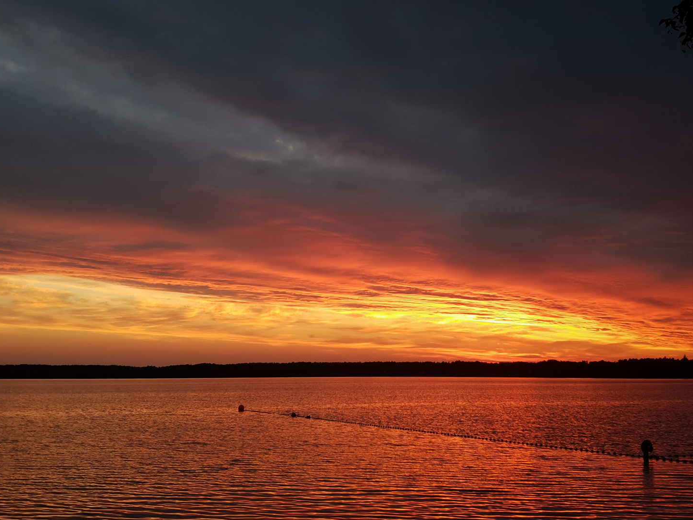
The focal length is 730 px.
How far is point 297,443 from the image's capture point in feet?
154

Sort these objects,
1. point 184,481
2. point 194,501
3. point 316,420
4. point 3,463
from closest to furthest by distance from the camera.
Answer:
point 194,501 < point 184,481 < point 3,463 < point 316,420

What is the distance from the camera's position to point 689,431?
5400cm

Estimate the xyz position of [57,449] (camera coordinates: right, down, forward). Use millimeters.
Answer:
(-17203, 11366, 44846)

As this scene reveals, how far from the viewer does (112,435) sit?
2157 inches

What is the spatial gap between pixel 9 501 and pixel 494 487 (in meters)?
17.0

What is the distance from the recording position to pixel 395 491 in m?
26.3

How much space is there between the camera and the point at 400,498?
81.8 feet

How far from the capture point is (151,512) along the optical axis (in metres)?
23.4

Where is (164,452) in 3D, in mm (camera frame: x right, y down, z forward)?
(-10264, 10942, 42109)

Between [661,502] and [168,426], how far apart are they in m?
50.0

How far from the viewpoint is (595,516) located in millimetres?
21037

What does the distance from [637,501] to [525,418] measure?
52.3 m

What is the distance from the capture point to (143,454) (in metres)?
41.1

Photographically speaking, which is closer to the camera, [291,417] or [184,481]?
[184,481]

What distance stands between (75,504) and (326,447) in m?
20.8

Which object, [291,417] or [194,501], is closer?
[194,501]

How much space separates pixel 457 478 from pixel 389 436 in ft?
72.3

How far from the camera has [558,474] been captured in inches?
1176

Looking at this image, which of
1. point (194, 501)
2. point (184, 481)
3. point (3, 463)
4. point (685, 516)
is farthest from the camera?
point (3, 463)

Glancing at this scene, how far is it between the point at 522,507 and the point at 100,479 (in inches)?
706

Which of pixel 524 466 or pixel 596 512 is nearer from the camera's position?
pixel 596 512

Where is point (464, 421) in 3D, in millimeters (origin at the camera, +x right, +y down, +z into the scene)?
(11401, 15619, 70428)
